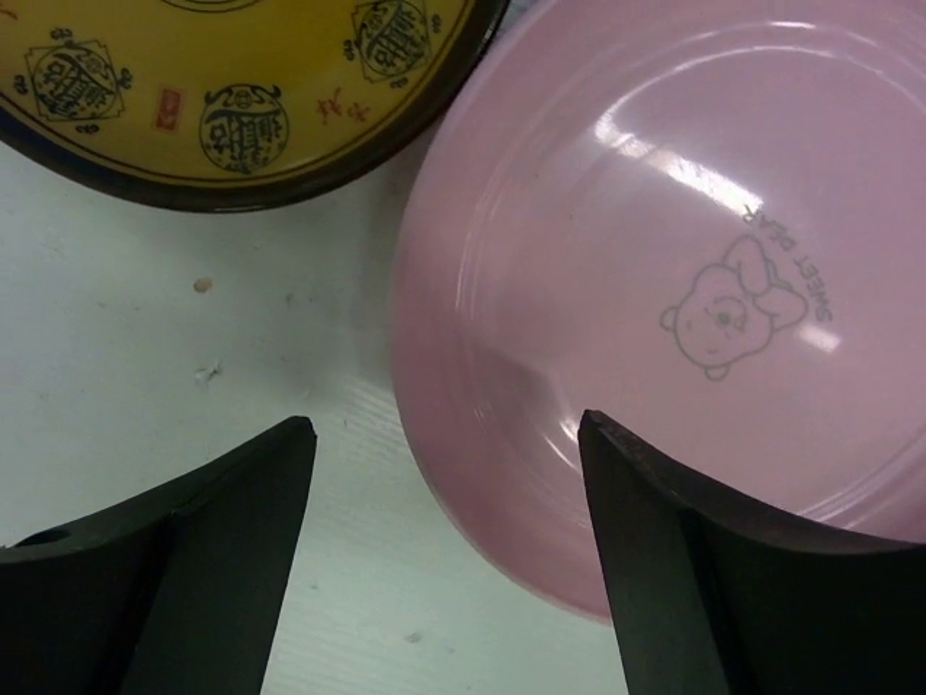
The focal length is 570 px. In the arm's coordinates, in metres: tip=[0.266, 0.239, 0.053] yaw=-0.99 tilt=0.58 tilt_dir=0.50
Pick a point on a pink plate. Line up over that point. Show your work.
Pink plate: at (663, 232)
Spot straight below the gripper: (444, 407)
Offset right in the picture ≈ 0.063 m
Offset up in the picture ≈ 0.046 m
Picture right, in the arm's axes = (cos(yaw), sin(yaw)) = (cos(-0.99), sin(-0.99)) = (0.549, -0.836)
Picture up, in the arm's axes = (-sin(yaw), cos(yaw)) = (0.836, 0.549)
Move = offset right × picture right + offset up × picture up = 0.063 × (0.549, -0.836) + 0.046 × (0.836, 0.549) = (0.073, -0.027) m
Goal = tip + move = (0.266, 0.239) + (0.073, -0.027) = (0.339, 0.212) m
Length of the move = √(0.073² + (-0.027)²) = 0.078 m
Lined up to begin with (within 0.02 m)? 0.078 ≥ 0.02, so no
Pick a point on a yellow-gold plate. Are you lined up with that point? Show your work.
Yellow-gold plate: at (181, 104)
Spot straight below the gripper: (444, 407)
Offset right in the picture ≈ -0.064 m
Offset up in the picture ≈ 0.080 m
Picture right, in the arm's axes = (cos(yaw), sin(yaw)) = (cos(-0.99), sin(-0.99)) = (0.549, -0.836)
Picture up, in the arm's axes = (-sin(yaw), cos(yaw)) = (0.836, 0.549)
Move = offset right × picture right + offset up × picture up = -0.064 × (0.549, -0.836) + 0.080 × (0.836, 0.549) = (0.032, 0.097) m
Goal = tip + move = (0.266, 0.239) + (0.032, 0.097) = (0.298, 0.336) m
Length of the move = √(0.032² + 0.097²) = 0.102 m
Lined up (within 0.02 m)? 0.102 ≥ 0.02, so no
